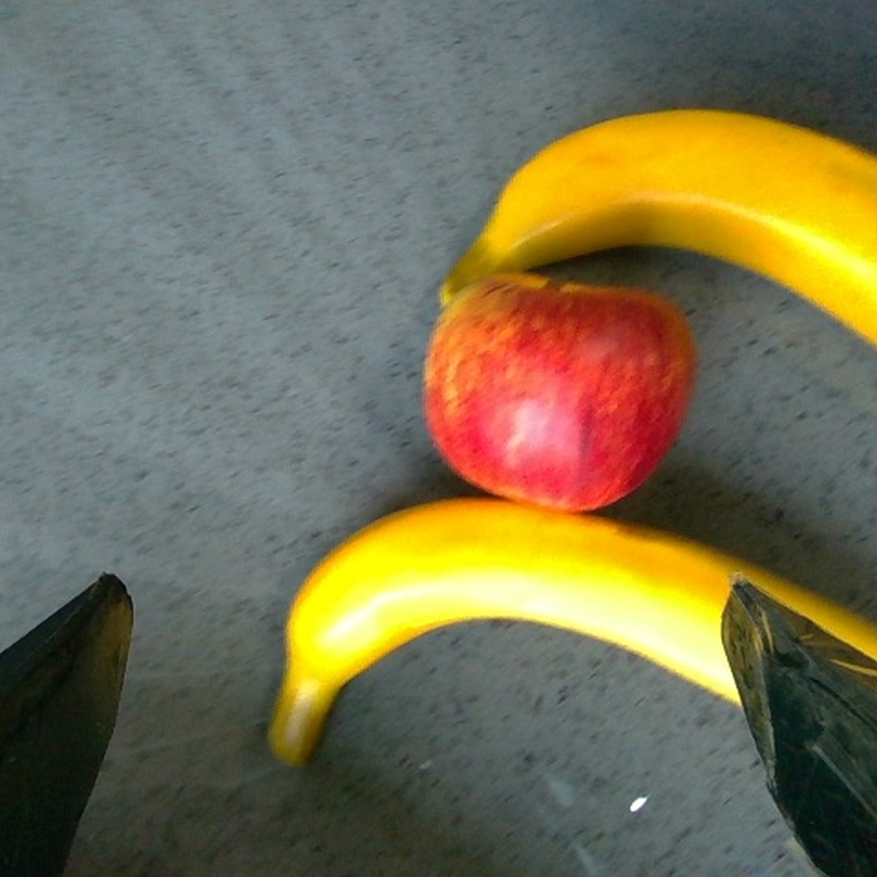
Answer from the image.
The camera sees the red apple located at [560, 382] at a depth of 18.3 cm.
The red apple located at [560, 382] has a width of 6.9 cm.
